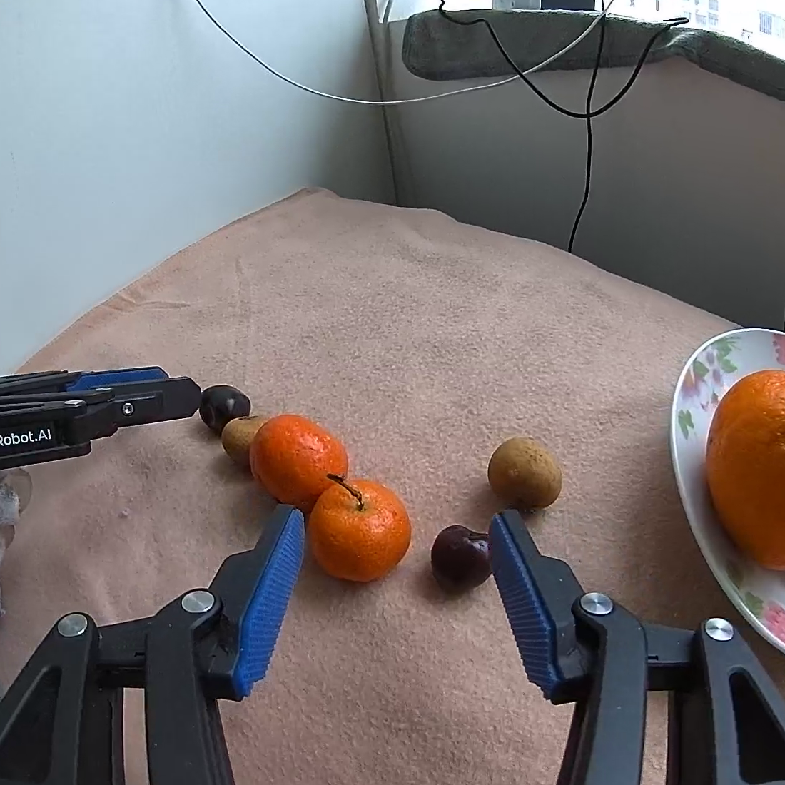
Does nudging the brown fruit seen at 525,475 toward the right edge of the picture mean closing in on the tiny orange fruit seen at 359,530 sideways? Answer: no
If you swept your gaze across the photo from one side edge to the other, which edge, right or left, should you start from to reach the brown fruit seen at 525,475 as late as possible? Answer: left
